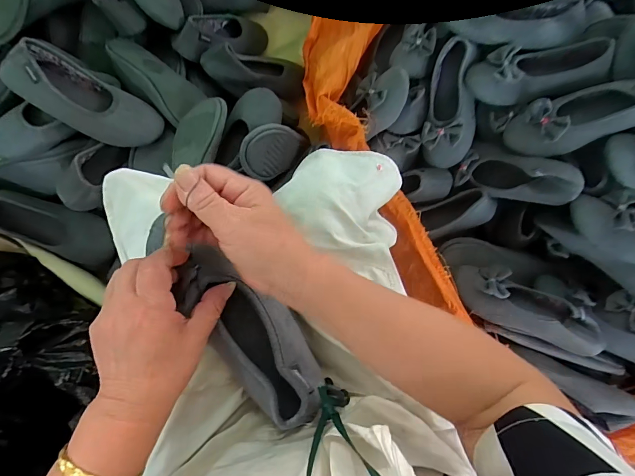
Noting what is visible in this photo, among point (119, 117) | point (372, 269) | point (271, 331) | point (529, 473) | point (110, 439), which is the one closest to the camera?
point (529, 473)

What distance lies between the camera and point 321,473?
0.257 m

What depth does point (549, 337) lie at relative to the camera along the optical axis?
0.573 m

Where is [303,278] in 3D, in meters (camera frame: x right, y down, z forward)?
(-0.010, 0.030, 0.263)

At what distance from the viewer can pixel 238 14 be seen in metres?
0.826

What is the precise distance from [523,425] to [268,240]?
21.5cm

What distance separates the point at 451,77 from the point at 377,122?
16.8 centimetres

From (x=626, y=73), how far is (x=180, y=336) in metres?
0.778

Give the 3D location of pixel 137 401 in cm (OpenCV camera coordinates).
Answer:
(-13.3, 12.1, 26.7)

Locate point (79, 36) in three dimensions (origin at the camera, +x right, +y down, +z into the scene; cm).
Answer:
(-46.9, -39.8, 71.3)

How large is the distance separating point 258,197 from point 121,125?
491mm

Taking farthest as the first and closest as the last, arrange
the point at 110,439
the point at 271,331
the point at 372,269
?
the point at 372,269 → the point at 271,331 → the point at 110,439

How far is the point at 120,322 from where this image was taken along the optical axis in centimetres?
26.7

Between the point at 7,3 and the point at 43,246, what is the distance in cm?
41.6

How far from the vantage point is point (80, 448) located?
0.856ft

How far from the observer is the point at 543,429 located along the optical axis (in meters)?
0.227

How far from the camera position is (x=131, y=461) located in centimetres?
26.5

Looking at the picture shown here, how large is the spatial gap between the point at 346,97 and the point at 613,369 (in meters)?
0.710

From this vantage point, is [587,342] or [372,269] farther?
[587,342]

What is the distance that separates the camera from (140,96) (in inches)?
25.59

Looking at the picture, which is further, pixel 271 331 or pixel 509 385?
pixel 271 331

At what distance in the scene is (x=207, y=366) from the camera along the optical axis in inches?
14.69

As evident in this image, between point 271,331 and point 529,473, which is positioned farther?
point 271,331
